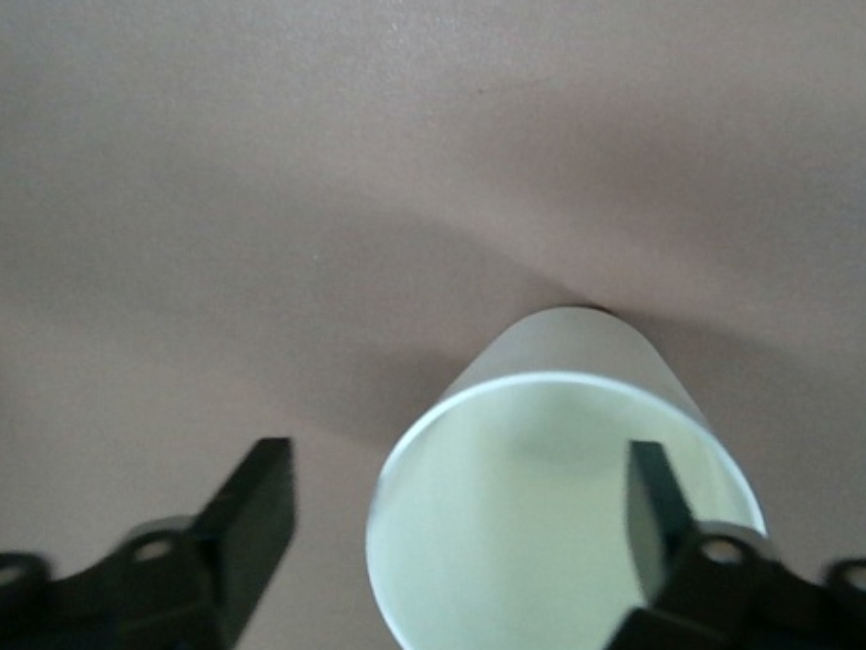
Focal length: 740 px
[request] How far apart are the fingertips and the cup @ [501, 563]? Report lengths in millimeters. No need to be exact.
[reply] It measures 32 mm.
